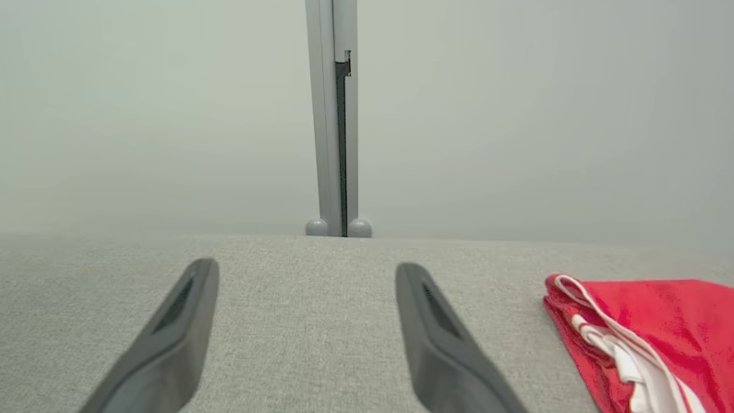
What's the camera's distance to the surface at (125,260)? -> Around 405 mm.
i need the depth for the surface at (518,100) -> Around 653 mm.
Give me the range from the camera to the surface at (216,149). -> Around 713 mm.
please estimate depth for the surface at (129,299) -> Around 335 mm.
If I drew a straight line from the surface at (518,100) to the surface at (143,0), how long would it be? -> Around 540 mm.
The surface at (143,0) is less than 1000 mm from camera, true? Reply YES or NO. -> YES.
